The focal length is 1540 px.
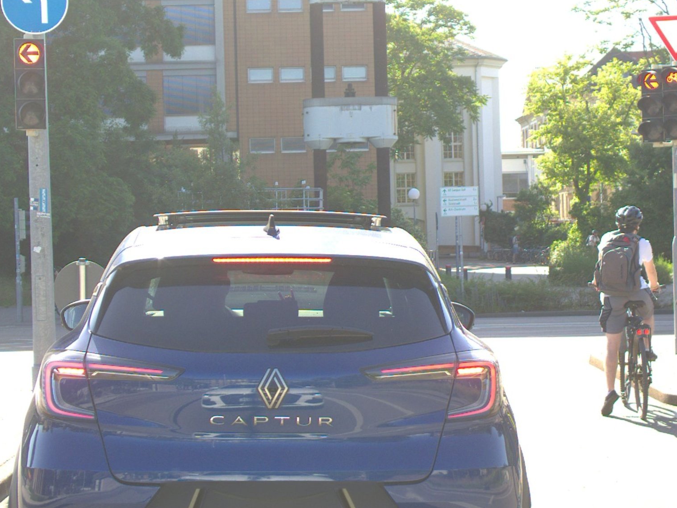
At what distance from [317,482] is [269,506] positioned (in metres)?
0.18

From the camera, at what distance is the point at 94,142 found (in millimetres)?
52532

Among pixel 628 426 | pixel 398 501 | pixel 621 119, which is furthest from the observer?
pixel 621 119

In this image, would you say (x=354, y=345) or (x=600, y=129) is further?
(x=600, y=129)

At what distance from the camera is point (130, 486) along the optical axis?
4.83 m

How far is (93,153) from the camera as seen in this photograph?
52553 mm

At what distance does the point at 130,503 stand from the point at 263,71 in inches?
2969

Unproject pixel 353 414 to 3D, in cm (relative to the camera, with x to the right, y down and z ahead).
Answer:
(5, 50, 487)

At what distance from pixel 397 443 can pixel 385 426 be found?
0.22ft

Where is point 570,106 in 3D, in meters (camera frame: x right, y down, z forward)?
(11.90, -7.55, 79.05)

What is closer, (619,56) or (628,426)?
(628,426)

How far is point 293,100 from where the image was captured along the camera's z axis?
79465mm

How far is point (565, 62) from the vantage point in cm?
7972

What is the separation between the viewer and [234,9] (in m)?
79.3

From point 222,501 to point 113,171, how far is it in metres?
50.4

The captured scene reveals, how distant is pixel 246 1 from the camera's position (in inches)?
3126

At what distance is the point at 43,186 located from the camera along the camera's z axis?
5290 centimetres

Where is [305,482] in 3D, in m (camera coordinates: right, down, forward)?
(-0.10, 0.71, 4.82)

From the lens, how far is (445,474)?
4.90 m

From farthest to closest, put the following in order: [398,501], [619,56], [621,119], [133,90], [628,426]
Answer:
[621,119], [619,56], [133,90], [628,426], [398,501]

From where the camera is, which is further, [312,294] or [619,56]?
[619,56]

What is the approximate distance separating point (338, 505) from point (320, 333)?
21.7 inches

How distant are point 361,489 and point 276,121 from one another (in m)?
75.1
